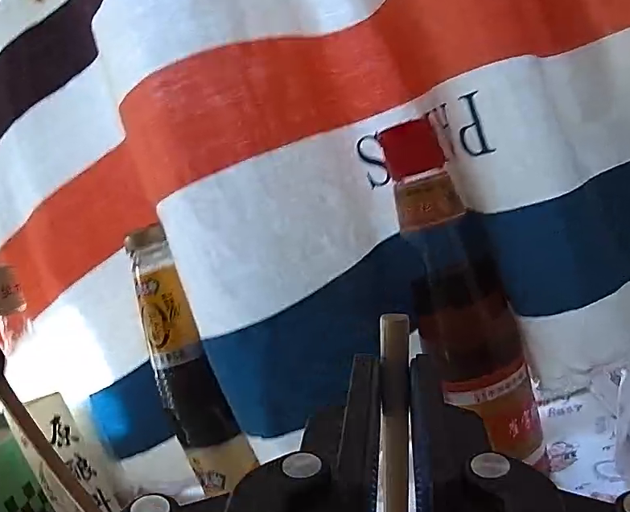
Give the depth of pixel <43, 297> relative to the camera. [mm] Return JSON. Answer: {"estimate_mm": 351}
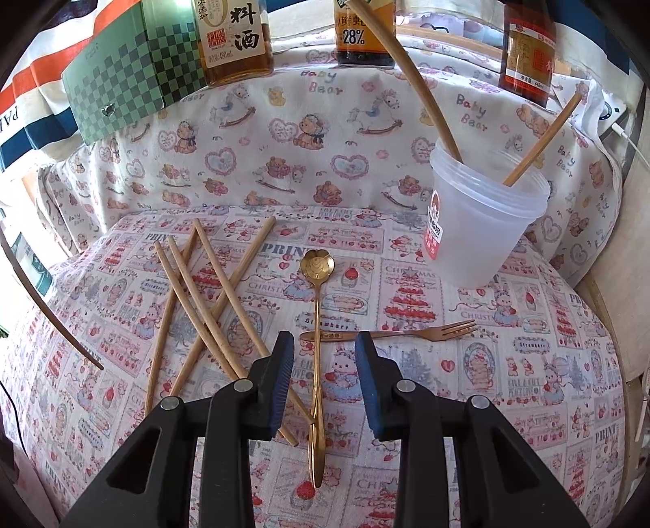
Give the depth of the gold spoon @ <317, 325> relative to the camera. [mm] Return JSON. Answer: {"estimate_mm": 176}
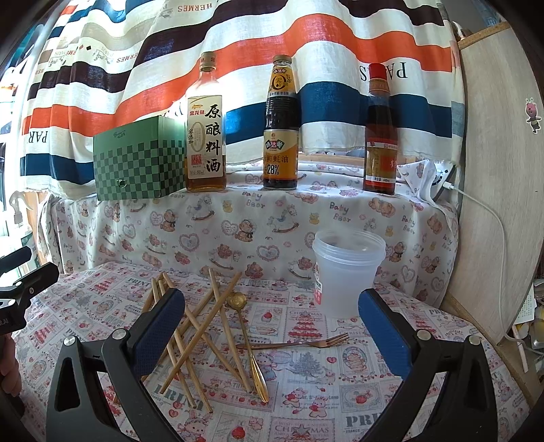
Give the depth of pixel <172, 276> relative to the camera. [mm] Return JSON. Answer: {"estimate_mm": 344}
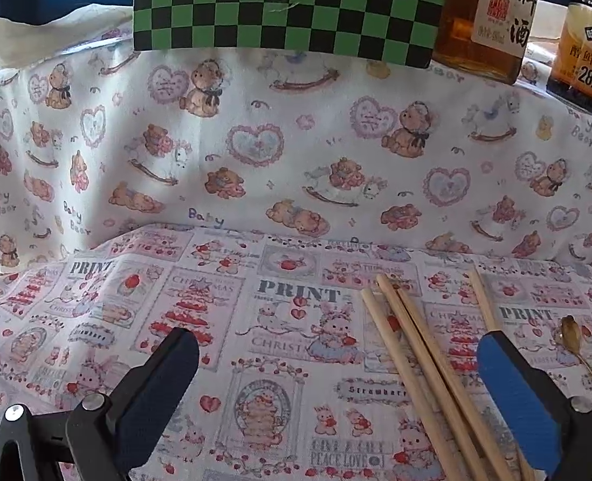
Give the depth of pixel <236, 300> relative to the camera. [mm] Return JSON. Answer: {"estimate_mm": 208}
